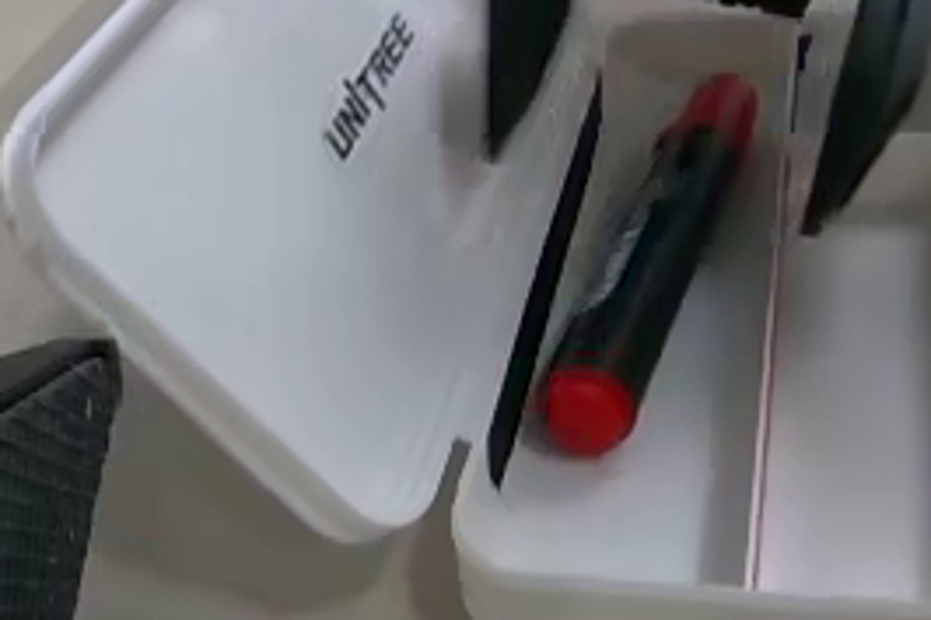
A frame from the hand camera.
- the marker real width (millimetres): 17
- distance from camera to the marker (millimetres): 252
